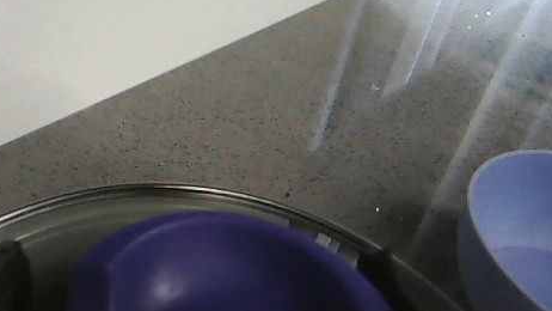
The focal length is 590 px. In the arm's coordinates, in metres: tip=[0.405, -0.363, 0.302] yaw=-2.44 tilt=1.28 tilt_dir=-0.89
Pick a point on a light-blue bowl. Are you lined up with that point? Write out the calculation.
Light-blue bowl: at (517, 224)
Spot straight below the gripper: (191, 290)
Error right in the image ≈ 0.220 m
Error up in the image ≈ 0.185 m
Image right, in the arm's axes = (cos(yaw), sin(yaw)) = (cos(-2.44), sin(-2.44)) = (-0.764, -0.645)
Image up, in the arm's axes = (-sin(yaw), cos(yaw)) = (0.645, -0.764)
Move = error right × image right + error up × image up = 0.220 × (-0.764, -0.645) + 0.185 × (0.645, -0.764) = (-0.049, -0.283) m
Target = tip + move = (0.405, -0.363) + (-0.049, -0.283) = (0.356, -0.646) m
Length of the move = √((-0.049)² + (-0.283)²) = 0.287 m
Lined up (within 0.02 m)? 0.287 ≥ 0.02, so no
